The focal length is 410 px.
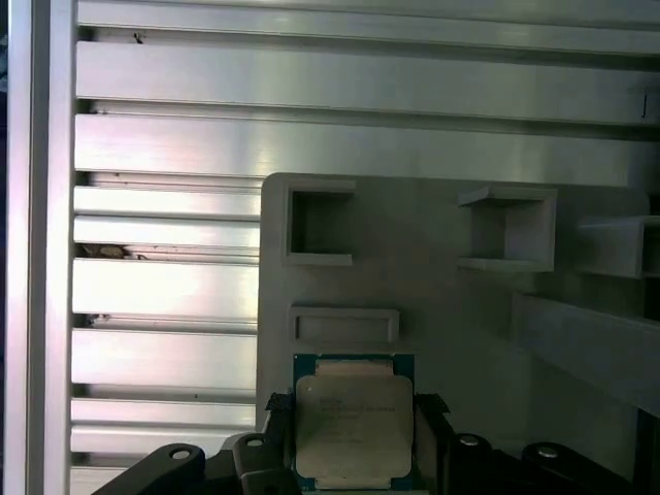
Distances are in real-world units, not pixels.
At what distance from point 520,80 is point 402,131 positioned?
0.07 meters

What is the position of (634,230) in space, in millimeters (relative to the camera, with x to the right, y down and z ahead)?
(142, -10, 187)

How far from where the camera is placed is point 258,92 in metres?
0.22

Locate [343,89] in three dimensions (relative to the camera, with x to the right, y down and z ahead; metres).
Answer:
(0.008, -0.090, 0.225)

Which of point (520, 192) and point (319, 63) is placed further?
point (319, 63)

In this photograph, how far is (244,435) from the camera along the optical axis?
115mm

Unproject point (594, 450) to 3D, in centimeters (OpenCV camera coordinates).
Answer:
(15.2, 11.3, 23.1)

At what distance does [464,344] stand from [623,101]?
165 mm

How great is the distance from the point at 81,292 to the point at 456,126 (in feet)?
0.75

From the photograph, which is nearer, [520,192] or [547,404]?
[520,192]

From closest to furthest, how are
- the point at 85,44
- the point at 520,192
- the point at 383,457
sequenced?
the point at 383,457
the point at 520,192
the point at 85,44

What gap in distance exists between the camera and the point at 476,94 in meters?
0.23

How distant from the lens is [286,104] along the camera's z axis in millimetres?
224

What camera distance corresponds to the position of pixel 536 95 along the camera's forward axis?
0.747ft

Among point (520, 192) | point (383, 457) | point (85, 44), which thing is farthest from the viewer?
point (85, 44)

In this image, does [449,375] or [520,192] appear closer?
[520,192]

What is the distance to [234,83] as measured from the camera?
0.22 m

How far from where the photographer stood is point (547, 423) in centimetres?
22.9

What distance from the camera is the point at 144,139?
0.732ft

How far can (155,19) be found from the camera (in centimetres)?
22.1

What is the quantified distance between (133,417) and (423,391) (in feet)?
0.54

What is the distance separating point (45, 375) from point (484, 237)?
0.26m

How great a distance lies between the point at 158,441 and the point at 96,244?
117 millimetres
